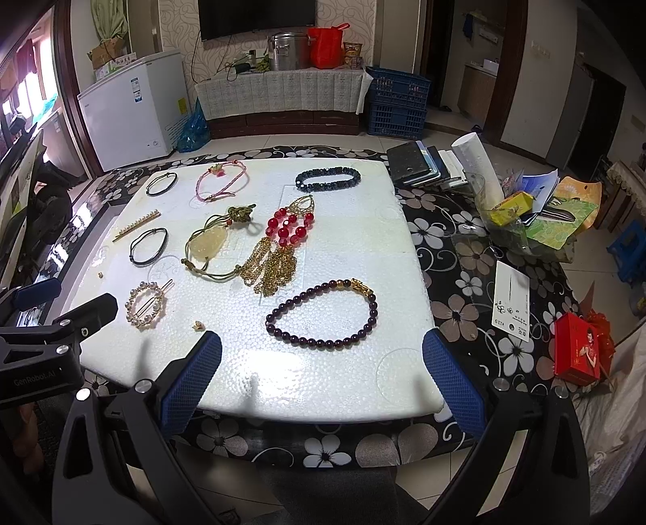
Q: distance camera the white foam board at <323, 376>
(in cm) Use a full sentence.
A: The camera sees the white foam board at <323, 376> at a depth of 13.7 cm.
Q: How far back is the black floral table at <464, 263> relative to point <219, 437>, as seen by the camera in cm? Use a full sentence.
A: The camera's distance to the black floral table at <464, 263> is greater than its distance to point <219, 437> by 13.1 cm.
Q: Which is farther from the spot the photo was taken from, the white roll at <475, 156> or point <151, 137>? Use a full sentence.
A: Looking at the white roll at <475, 156> and point <151, 137>, the one further back is point <151, 137>.
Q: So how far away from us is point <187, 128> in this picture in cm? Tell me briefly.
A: Along the camera's viewing axis, point <187, 128> is 150.5 cm out.
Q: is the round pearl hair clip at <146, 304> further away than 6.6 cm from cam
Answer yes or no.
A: yes
